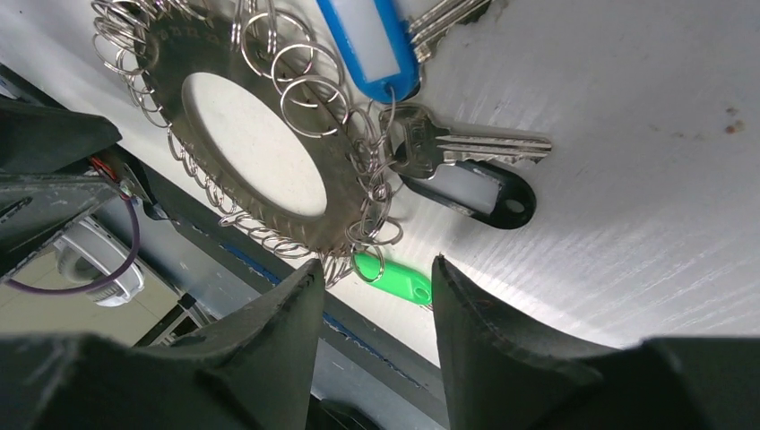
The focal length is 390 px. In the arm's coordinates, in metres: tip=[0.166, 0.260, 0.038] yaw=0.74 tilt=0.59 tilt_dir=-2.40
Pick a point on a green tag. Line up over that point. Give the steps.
Green tag: pixel (404, 282)
Going straight down, the gripper lands at: (407, 226)
Gap right in the image ~ 0.002 m
Gap up in the image ~ -0.041 m
Image right, in the arm's axes = (cos(yaw), sin(yaw)) = (cos(0.74), sin(0.74)) = (0.738, 0.674)
Image up, in the arm's axes = (-sin(yaw), cos(yaw)) = (-0.674, 0.738)
Move = gap right * image right + gap up * image up = 0.002 * (0.738, 0.674) + (-0.041) * (-0.674, 0.738) = (0.029, -0.029) m
Target = tip + move = (0.166, 0.260) + (0.029, -0.029) = (0.195, 0.231) m
Length of the move = sqrt(0.029**2 + (-0.029)**2) = 0.041 m
Lined up before the move (within 0.02 m)? 0.041 >= 0.02, so no
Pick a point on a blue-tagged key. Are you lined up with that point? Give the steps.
Blue-tagged key: pixel (365, 24)
Going straight down, the gripper lands at: (407, 226)
Gap right in the image ~ -0.015 m
Gap up in the image ~ 0.080 m
Image right, in the arm's axes = (cos(yaw), sin(yaw)) = (cos(0.74), sin(0.74)) = (0.738, 0.674)
Image up, in the arm's axes = (-sin(yaw), cos(yaw)) = (-0.674, 0.738)
Move = gap right * image right + gap up * image up = -0.015 * (0.738, 0.674) + 0.080 * (-0.674, 0.738) = (-0.065, 0.049) m
Target = tip + move = (0.166, 0.260) + (-0.065, 0.049) = (0.101, 0.309) m
Length of the move = sqrt((-0.065)**2 + 0.049**2) = 0.081 m
Lined up (within 0.02 m)? 0.081 >= 0.02, so no
